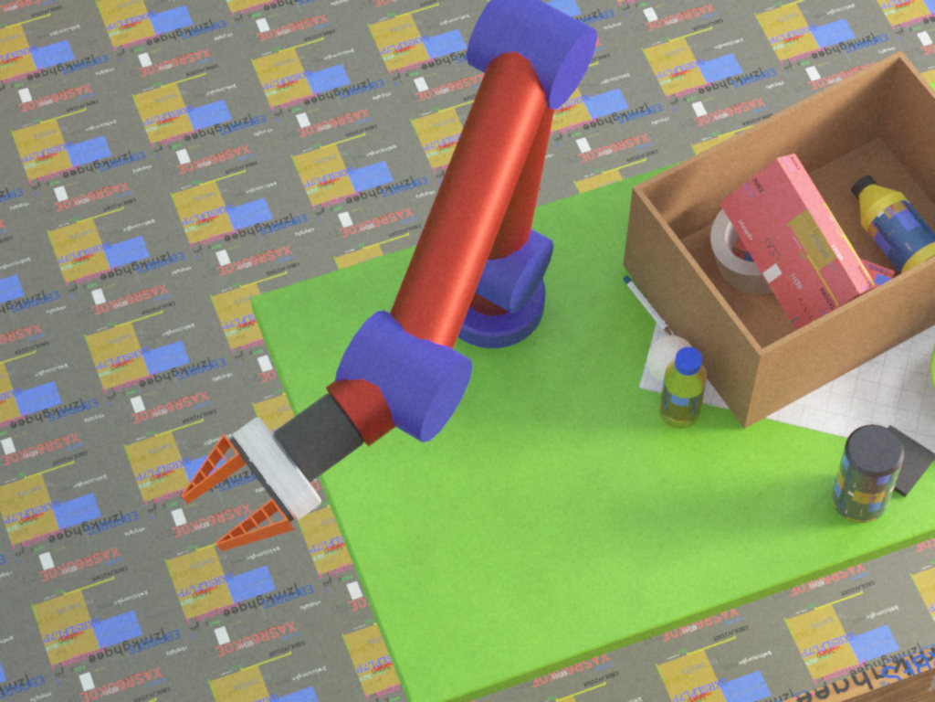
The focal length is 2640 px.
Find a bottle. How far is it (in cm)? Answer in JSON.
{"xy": [683, 389], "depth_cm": 299.2}
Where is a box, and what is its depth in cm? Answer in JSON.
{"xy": [796, 241], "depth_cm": 299.9}
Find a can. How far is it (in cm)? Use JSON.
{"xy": [866, 473], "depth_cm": 290.8}
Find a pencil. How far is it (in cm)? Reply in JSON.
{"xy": [646, 304], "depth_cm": 314.3}
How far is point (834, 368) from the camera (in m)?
3.074
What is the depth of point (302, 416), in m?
2.623
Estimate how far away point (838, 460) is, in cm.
305.1
